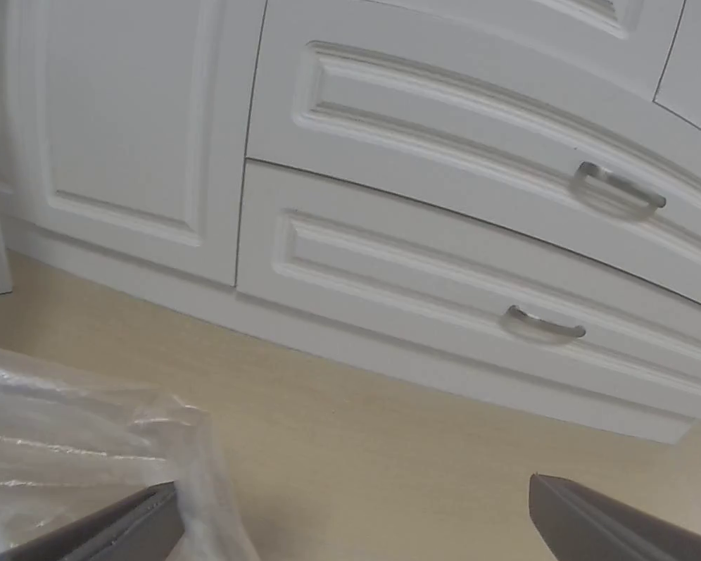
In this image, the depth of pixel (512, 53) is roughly 0.29m.
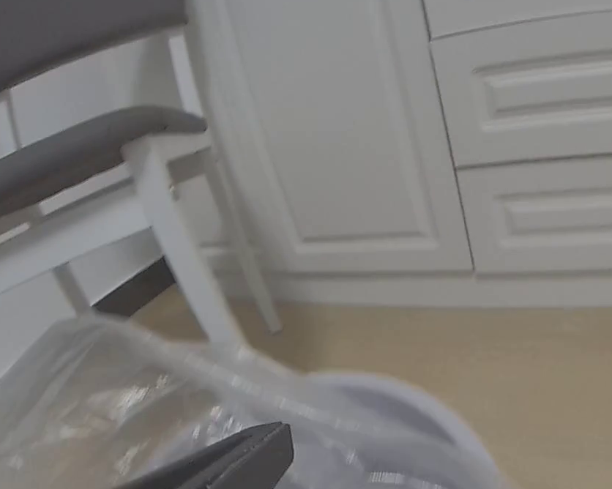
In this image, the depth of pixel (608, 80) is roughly 0.32m.
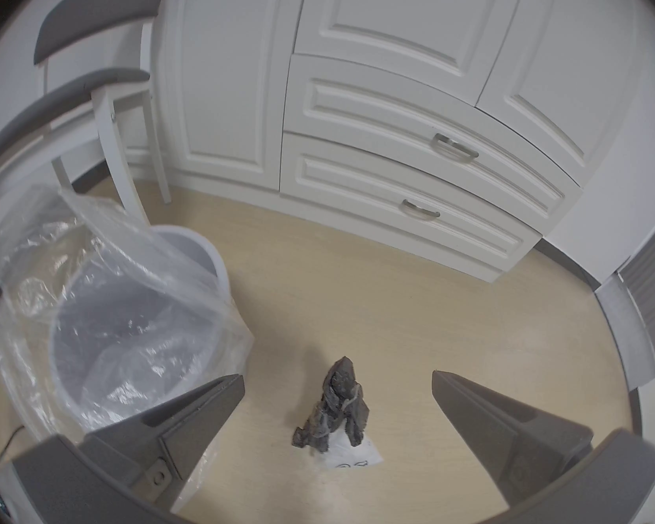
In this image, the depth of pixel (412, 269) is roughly 0.59m.
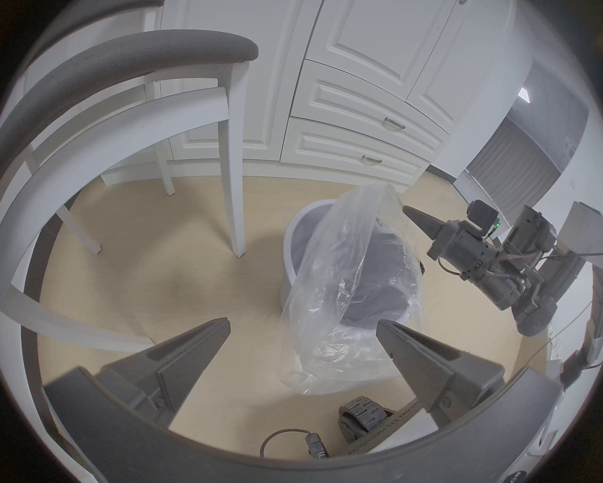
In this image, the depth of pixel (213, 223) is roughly 0.47m.
